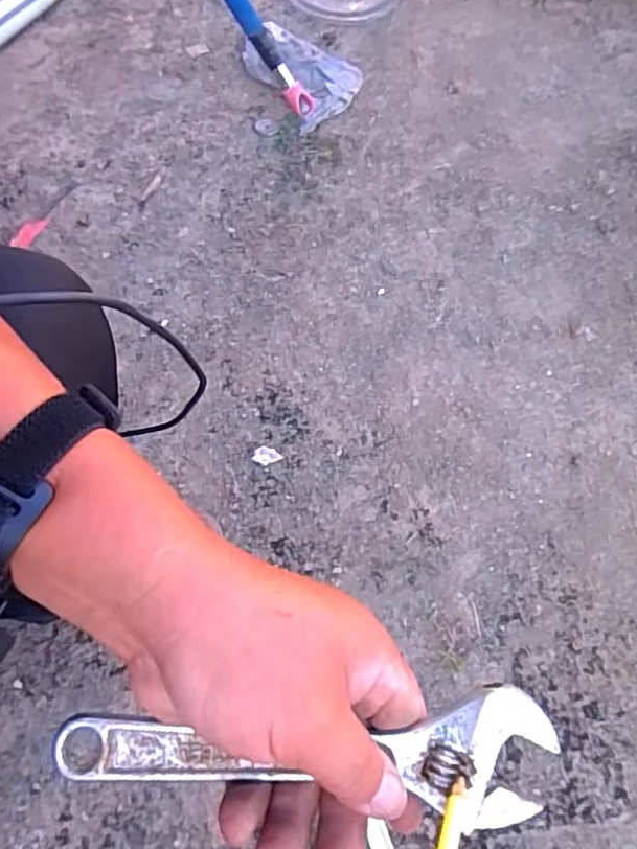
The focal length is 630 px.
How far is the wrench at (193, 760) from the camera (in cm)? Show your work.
Edges: (64, 777), (559, 744)
True size across the view ≈ 19.6 cm
Size in the image = sqrt((559 - 64)^2 + (777 - 744)^2) = 496 px
Depth = focal length * true size / size in the image = 630 * 19.6 / 496 = 24.9 cm
